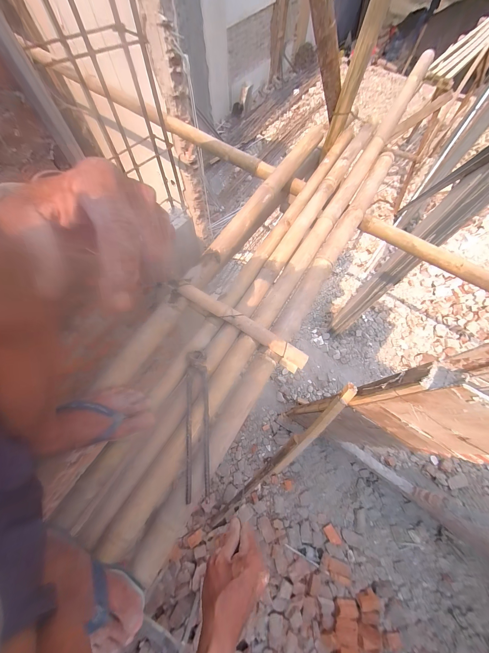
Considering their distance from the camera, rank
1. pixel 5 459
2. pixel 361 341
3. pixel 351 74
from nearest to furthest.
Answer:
pixel 5 459 → pixel 351 74 → pixel 361 341

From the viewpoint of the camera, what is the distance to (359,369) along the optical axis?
2423 mm

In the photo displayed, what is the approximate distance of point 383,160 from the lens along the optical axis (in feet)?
2.652

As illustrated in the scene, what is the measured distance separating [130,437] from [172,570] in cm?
213.5

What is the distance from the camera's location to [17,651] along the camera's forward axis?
183 mm

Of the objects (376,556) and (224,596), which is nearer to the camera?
(224,596)

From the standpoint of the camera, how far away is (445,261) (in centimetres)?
73.8

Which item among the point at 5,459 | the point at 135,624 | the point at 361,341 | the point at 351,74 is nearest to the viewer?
the point at 5,459

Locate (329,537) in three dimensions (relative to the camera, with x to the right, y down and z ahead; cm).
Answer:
(71.7, 178.6, 195.7)

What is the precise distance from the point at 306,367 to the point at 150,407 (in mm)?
2197

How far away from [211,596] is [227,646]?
0.145 feet

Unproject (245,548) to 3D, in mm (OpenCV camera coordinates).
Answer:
(2, 322, 336)

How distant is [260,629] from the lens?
1.714 m

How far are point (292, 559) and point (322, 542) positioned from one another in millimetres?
283

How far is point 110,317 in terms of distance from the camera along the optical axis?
75.2 cm

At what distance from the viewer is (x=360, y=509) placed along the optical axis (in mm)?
2035

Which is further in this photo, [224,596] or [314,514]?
[314,514]

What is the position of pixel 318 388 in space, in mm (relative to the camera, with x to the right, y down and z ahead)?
(770, 646, 2419)

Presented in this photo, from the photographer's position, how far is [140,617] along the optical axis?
0.379 m

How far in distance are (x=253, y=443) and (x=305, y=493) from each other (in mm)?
612

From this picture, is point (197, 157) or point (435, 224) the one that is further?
point (197, 157)

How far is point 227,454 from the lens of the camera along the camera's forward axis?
7.273 ft

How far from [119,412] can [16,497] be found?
7.20 inches
